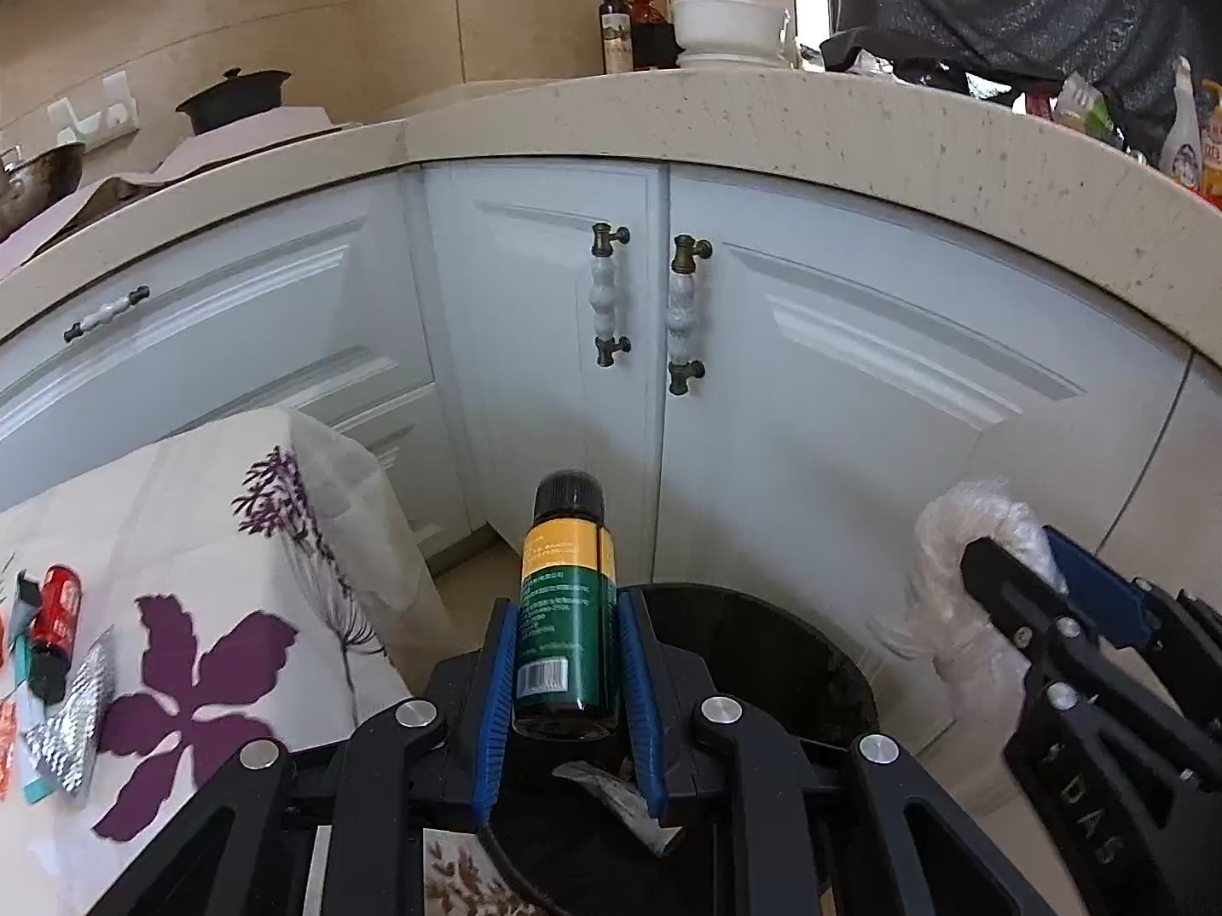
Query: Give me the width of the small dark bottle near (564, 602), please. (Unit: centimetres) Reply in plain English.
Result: Measured across, the small dark bottle near (564, 602) comes to 2.2 centimetres.
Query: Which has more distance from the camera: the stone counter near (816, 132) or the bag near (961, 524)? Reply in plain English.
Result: Given the bag near (961, 524) and the stone counter near (816, 132), the farther one from the lens is the stone counter.
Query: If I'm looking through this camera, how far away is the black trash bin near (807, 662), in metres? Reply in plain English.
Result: The black trash bin near (807, 662) has a depth from the camera of 0.347 metres.
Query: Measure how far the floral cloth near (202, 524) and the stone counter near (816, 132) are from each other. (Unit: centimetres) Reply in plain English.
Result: The distance from the floral cloth near (202, 524) to the stone counter near (816, 132) is 36.1 centimetres.
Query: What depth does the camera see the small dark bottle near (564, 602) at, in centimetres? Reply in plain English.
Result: The camera sees the small dark bottle near (564, 602) at a depth of 11.2 centimetres.
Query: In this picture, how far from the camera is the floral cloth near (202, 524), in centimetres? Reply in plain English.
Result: The range from the camera to the floral cloth near (202, 524) is 21.8 centimetres.
